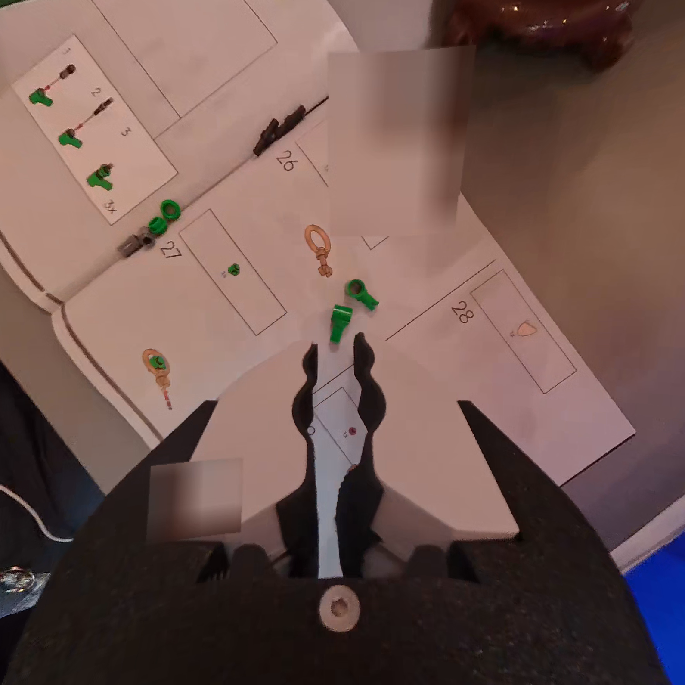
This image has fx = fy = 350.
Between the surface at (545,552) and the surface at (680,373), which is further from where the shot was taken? surface at (680,373)
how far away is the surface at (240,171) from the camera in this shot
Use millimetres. 159
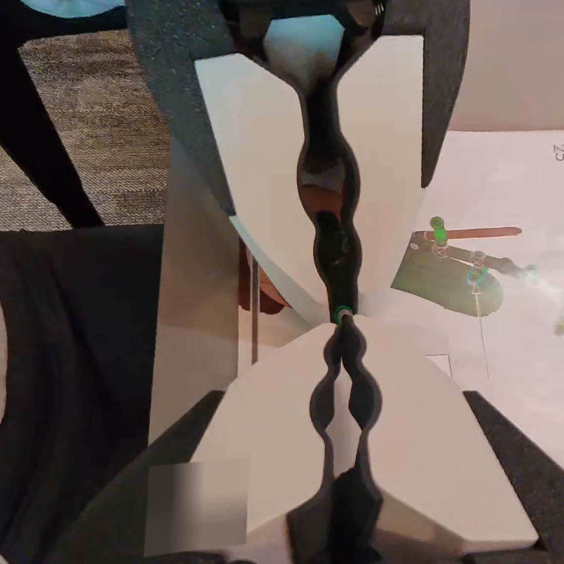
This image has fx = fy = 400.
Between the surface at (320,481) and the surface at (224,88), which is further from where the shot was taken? surface at (224,88)
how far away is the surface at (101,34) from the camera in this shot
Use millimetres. 1370
